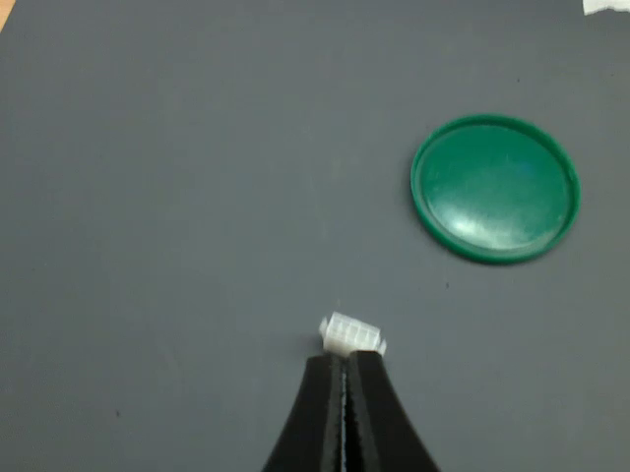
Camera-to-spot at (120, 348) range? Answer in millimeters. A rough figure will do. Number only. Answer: 289
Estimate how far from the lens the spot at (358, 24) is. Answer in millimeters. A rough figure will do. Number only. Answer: 377
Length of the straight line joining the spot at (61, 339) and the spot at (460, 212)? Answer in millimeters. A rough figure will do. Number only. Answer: 209
